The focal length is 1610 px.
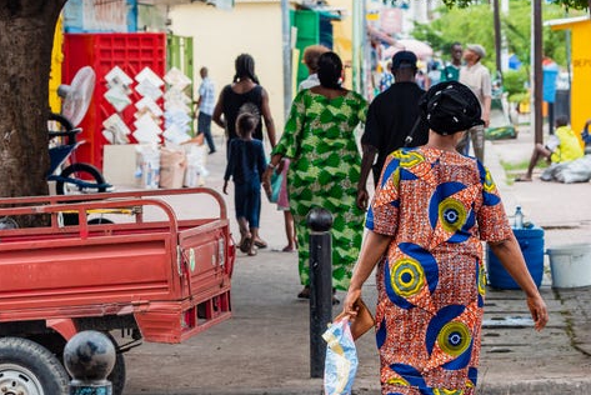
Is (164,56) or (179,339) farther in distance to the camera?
(164,56)

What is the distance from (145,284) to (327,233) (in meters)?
1.79

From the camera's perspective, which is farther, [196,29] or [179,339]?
[196,29]

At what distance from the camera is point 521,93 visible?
53.3 metres

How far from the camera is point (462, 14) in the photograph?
230ft

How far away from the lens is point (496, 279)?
12596 millimetres

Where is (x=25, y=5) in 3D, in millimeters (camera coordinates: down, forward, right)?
(-1229, 10313, -1729)

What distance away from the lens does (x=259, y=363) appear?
9.50 metres

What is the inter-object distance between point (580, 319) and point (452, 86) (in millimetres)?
4905

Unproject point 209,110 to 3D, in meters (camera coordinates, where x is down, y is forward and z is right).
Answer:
(-1.87, 34.57, -1.85)

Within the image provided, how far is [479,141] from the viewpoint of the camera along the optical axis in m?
21.6

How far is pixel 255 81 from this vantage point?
49.9 feet

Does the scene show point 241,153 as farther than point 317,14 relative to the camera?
No

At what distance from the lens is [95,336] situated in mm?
4648

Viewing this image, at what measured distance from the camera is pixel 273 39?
4426 centimetres

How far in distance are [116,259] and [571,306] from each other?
17.1 feet

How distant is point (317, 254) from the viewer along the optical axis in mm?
8825

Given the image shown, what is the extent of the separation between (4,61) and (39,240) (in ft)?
9.46

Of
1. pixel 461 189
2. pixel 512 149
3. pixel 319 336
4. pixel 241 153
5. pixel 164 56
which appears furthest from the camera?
pixel 512 149

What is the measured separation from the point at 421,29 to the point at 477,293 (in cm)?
6922

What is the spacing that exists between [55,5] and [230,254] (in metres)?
2.97

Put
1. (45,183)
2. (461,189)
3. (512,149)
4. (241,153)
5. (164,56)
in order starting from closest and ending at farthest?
(461,189) < (45,183) < (241,153) < (164,56) < (512,149)

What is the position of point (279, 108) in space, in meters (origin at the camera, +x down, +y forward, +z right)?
(-2.42, 43.59, -0.44)
